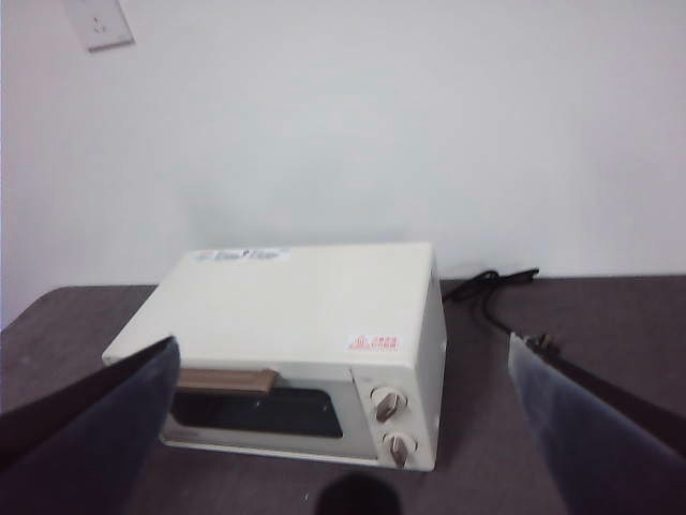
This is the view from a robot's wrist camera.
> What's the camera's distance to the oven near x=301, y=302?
0.558 m from the camera.
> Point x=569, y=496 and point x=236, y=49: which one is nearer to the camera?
Pretty sure it's point x=569, y=496.
